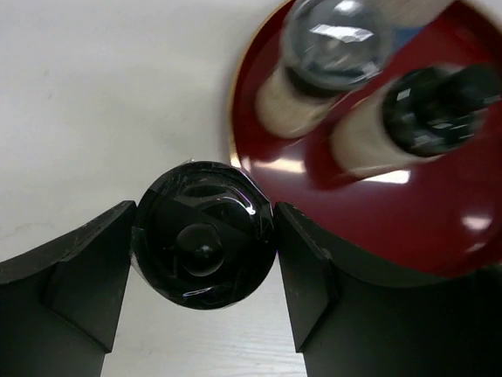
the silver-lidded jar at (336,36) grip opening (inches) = 2.0
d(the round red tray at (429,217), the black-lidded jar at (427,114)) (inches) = 5.9
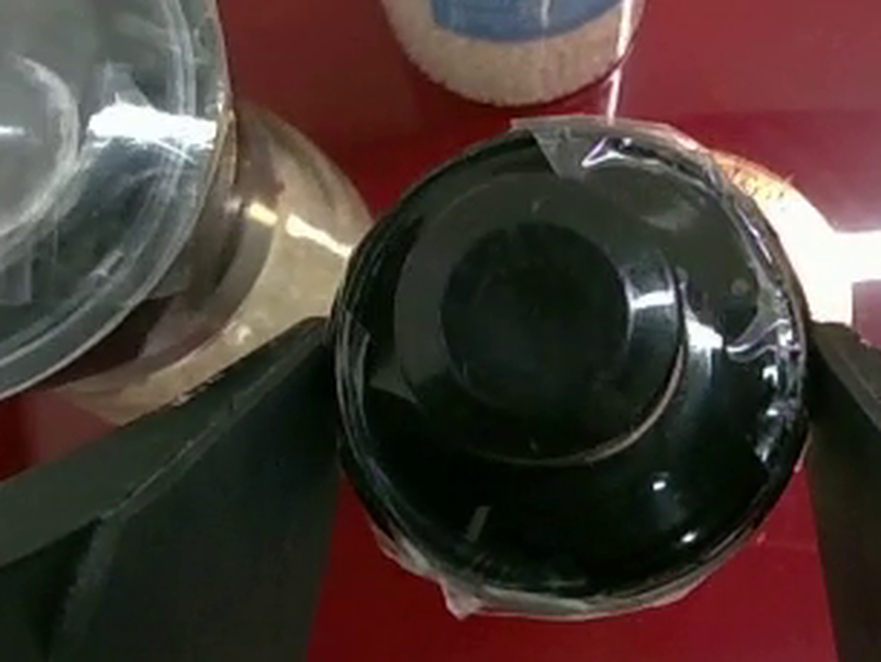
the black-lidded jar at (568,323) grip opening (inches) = 2.0
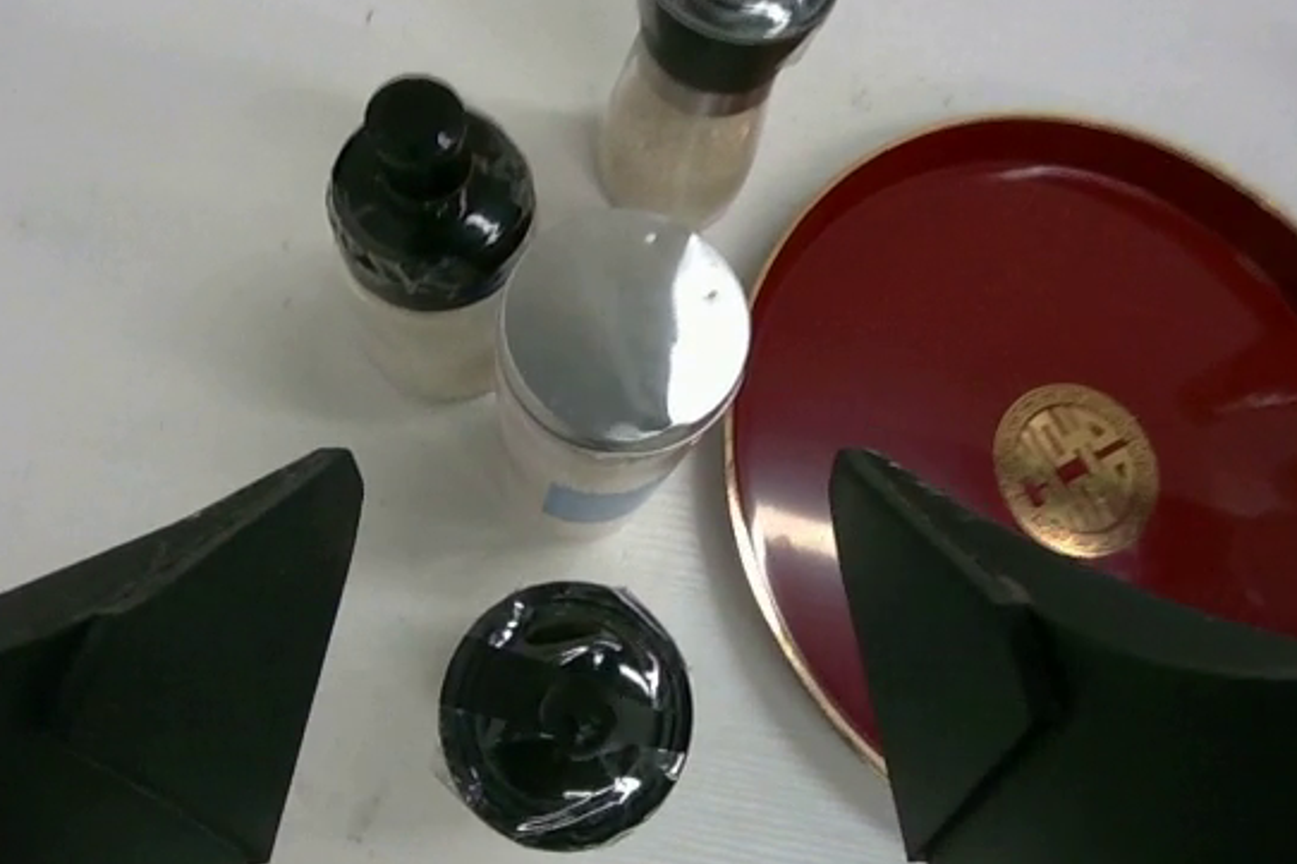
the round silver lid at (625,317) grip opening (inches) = 2.3
